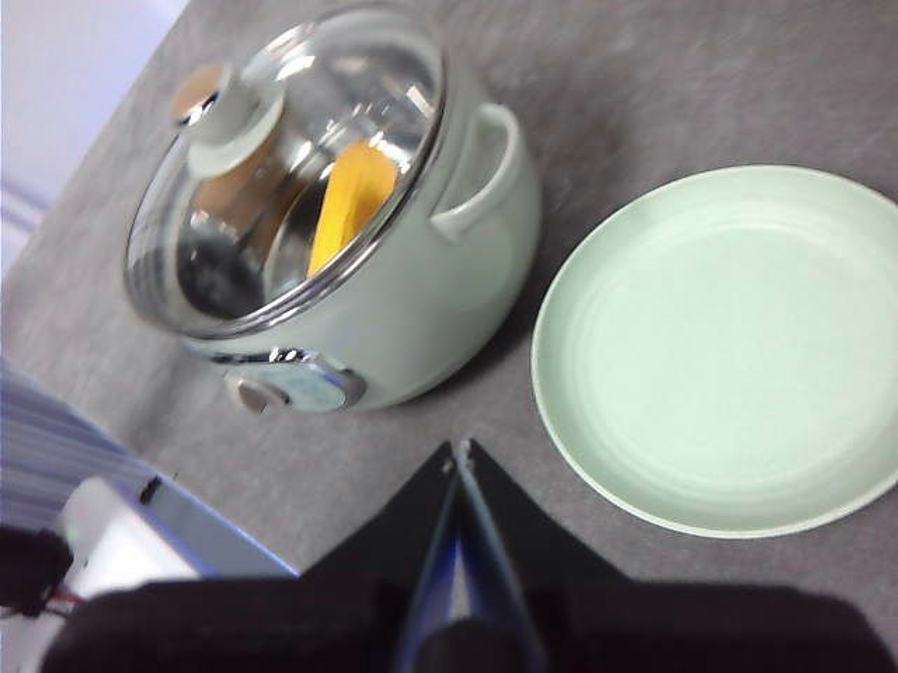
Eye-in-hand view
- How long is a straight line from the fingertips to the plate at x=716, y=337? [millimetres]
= 249
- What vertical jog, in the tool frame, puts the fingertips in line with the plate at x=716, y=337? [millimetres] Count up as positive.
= -52
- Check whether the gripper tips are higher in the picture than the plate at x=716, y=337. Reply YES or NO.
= NO.
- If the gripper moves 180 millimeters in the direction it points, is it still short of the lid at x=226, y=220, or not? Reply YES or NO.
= YES.
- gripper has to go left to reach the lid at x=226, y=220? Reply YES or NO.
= YES.
